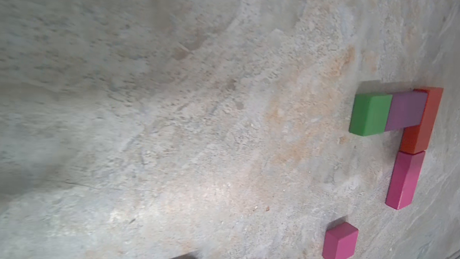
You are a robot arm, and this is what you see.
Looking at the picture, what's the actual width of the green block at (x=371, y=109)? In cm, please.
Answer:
3.1 cm
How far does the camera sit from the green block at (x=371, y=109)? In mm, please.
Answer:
203 mm
